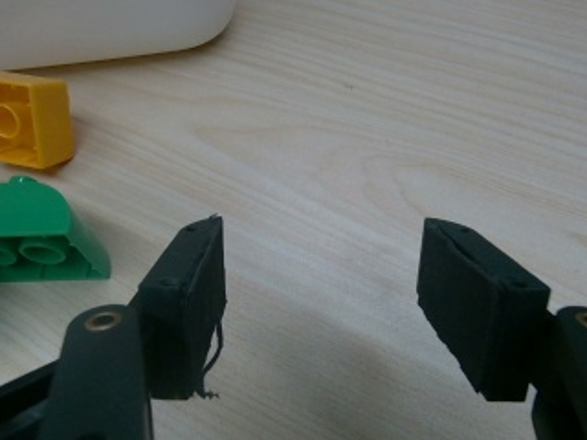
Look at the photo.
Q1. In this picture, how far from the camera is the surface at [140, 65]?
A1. 19.9 centimetres

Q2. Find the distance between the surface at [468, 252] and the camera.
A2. 8.0 centimetres

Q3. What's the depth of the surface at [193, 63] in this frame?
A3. 20.1 centimetres

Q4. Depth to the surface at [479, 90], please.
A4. 19.2 centimetres

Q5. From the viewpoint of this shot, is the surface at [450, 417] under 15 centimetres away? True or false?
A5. true

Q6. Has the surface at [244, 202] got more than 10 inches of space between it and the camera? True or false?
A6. false

